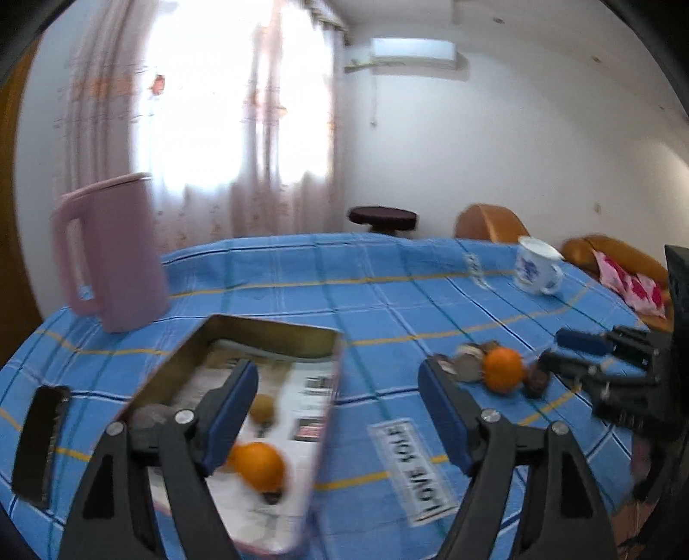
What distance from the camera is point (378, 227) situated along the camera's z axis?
2.096 metres

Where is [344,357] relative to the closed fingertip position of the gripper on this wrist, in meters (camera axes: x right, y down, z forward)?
(0.009, 0.033, 0.145)

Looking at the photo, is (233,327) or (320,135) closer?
(233,327)

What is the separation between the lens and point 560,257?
14.99 inches

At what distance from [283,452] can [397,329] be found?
20.6 centimetres

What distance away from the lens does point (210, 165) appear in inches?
40.78

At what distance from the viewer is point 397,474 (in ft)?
0.510

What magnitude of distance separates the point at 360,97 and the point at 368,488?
286.3cm

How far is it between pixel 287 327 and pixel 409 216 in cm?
203.0

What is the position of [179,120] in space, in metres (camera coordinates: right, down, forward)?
(-0.656, -0.725, 0.771)

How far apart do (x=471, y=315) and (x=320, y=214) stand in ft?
6.524

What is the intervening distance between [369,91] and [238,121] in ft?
5.486

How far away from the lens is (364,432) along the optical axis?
19.2cm

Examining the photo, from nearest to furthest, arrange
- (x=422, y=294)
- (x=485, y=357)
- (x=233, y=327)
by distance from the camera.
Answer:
(x=485, y=357) < (x=233, y=327) < (x=422, y=294)

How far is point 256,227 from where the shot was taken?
4.525 ft

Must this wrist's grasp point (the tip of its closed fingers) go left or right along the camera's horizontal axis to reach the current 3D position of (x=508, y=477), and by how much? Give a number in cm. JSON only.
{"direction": "right", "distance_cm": 4.4}

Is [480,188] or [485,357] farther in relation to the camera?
[480,188]

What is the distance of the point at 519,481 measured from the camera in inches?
5.04

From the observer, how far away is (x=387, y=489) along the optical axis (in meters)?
0.145

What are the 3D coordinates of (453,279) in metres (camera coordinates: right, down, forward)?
(0.219, -0.028, 0.461)

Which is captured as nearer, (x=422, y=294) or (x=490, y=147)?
(x=422, y=294)

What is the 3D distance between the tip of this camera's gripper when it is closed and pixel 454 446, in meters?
0.074

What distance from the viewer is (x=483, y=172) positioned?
202.7 cm

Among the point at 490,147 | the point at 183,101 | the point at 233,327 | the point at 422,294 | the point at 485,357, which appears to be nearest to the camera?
the point at 485,357

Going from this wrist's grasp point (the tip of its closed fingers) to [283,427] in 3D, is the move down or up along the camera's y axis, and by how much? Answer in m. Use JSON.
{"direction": "down", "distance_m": 0.073}

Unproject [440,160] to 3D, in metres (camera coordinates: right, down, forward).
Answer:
(0.986, -1.280, 2.135)

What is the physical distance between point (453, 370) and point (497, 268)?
373mm
